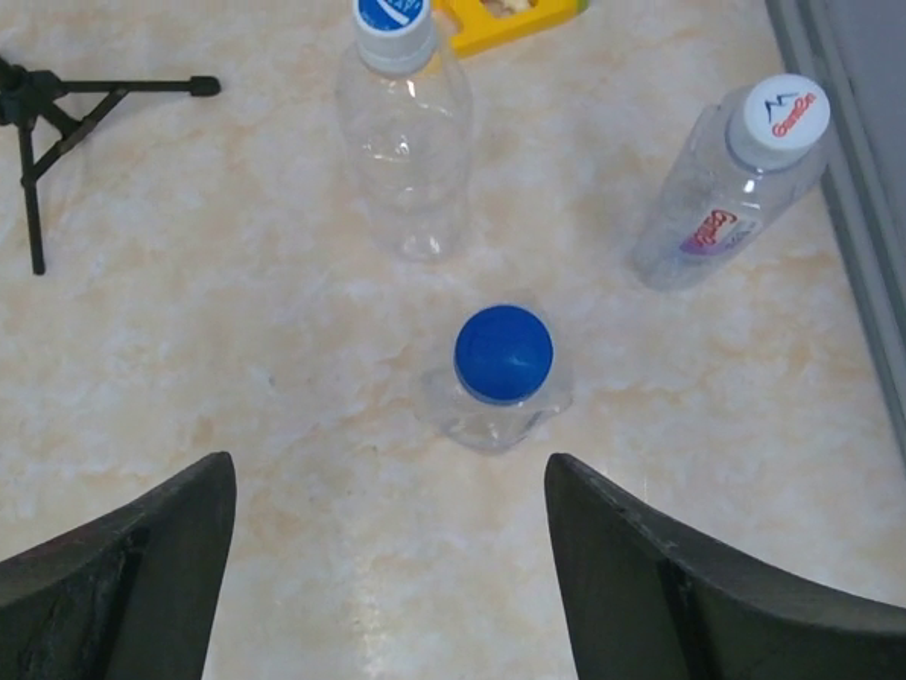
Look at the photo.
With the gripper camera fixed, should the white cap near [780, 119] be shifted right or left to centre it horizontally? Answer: left
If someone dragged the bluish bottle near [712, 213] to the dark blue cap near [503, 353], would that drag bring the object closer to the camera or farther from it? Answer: closer
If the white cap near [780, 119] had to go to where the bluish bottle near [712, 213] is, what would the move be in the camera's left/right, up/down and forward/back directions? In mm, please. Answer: left: 6, then down: 26, then forward: 44
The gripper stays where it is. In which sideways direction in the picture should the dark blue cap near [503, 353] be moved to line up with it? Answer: left
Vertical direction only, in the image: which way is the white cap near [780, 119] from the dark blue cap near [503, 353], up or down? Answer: up
